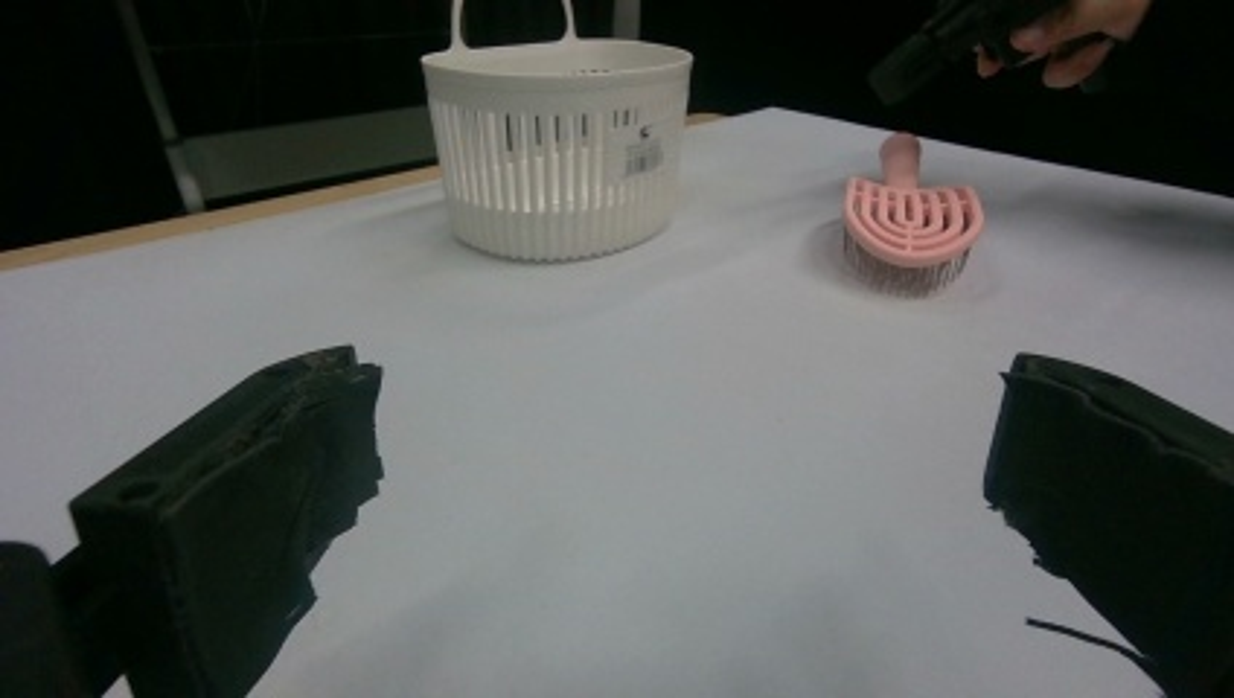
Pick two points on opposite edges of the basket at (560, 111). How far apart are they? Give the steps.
Physical size ≈ 13.9 cm
Edges: (435, 130), (682, 130)
Size in the image = 682 − 435 = 247 px
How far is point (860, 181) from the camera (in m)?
0.386
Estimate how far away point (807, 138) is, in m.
0.622
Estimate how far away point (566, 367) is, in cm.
27.4
